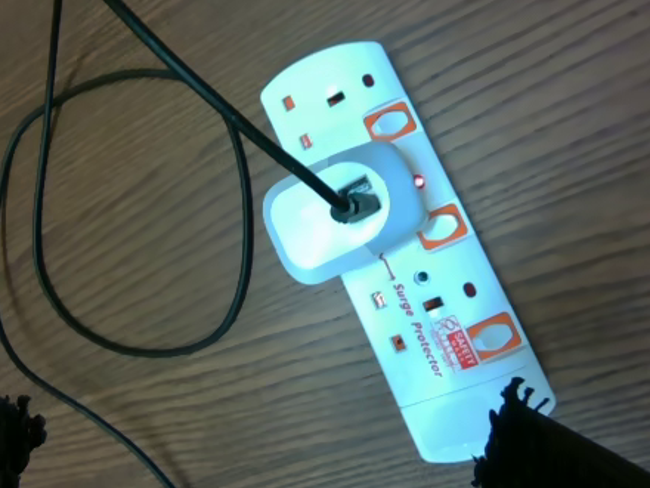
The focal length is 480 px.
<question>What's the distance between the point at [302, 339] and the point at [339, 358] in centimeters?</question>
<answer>~2.3 cm.</answer>
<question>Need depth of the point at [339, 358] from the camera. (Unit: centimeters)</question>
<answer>~26.9 cm.</answer>
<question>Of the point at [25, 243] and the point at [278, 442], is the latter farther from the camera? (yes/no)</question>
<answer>No.</answer>
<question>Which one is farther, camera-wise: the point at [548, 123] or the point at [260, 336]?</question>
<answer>The point at [260, 336].</answer>
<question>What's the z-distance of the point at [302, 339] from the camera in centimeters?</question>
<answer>~27.5 cm.</answer>
